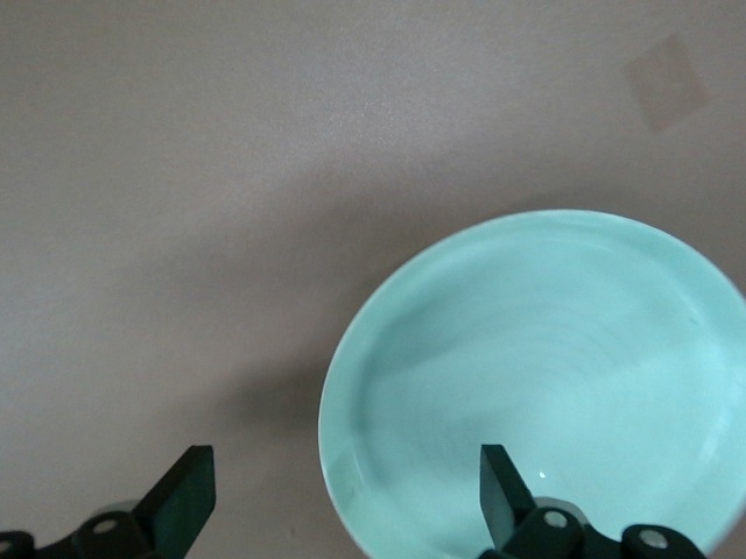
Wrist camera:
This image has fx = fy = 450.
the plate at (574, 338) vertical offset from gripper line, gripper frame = 3.7 cm up
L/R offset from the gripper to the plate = 9.3 cm to the right
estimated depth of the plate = 18.9 cm
